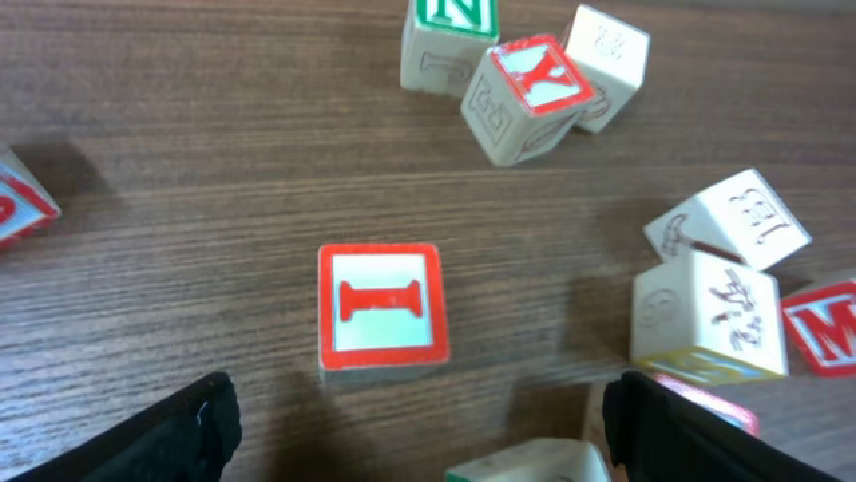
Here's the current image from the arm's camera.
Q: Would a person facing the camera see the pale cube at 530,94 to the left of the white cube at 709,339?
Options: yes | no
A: no
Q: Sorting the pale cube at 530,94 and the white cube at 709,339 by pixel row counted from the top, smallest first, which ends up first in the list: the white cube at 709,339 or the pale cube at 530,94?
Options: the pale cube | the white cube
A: the pale cube
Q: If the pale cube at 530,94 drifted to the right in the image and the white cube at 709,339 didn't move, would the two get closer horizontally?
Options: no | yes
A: yes
